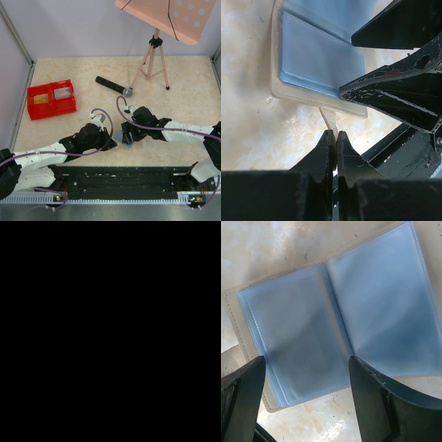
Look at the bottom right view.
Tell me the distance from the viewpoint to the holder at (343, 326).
about 148 millimetres
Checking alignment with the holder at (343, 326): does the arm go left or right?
right
